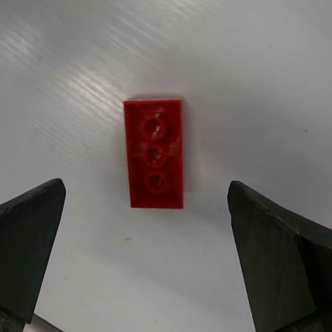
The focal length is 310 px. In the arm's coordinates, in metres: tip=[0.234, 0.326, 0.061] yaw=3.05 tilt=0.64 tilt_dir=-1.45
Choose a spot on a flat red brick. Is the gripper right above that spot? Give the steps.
Flat red brick: pixel (154, 153)
Where the gripper would land: (154, 170)
Offset right in the image ≈ 0.000 m
Offset up in the image ≈ 0.009 m
Image right, in the arm's axes = (cos(yaw), sin(yaw)) = (cos(3.05), sin(3.05)) = (-0.996, 0.091)
Image up, in the arm's axes = (-sin(yaw), cos(yaw)) = (-0.091, -0.996)
Move = offset right × image right + offset up × image up = 0.000 × (-0.996, 0.091) + 0.009 × (-0.091, -0.996) = (-0.001, -0.009) m
Goal = tip + move = (0.234, 0.326) + (-0.001, -0.009) = (0.233, 0.317) m
Distance to move = √((-0.001)² + (-0.009)²) = 0.009 m
Lined up (within 0.02 m)? 0.009 < 0.02, so yes
